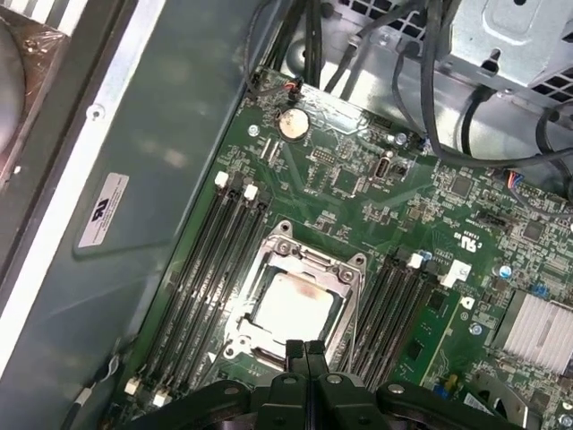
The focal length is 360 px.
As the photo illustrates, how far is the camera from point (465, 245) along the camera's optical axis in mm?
242

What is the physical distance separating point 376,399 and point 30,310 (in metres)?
0.102

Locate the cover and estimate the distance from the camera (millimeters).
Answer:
(313, 262), 237 millimeters

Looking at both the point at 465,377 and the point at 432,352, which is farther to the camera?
the point at 465,377

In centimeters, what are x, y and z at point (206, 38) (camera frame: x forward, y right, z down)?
(15.2, -3.4, -7.8)

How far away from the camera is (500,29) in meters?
0.161

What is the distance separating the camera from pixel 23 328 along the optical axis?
9.7 centimetres

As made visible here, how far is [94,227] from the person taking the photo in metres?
0.133

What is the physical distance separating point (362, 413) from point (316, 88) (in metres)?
0.206

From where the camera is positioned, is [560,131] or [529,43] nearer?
[529,43]

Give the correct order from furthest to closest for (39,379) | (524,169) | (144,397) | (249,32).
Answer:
(524,169), (144,397), (249,32), (39,379)

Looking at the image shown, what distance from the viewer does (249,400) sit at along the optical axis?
10.5 cm

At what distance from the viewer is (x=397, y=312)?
23.8cm

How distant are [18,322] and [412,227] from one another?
0.715ft

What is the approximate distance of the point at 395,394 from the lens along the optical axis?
0.105 m

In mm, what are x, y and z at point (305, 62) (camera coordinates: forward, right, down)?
(253, 15, -112)

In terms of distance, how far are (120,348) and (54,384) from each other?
0.075 m

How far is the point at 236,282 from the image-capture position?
242 mm
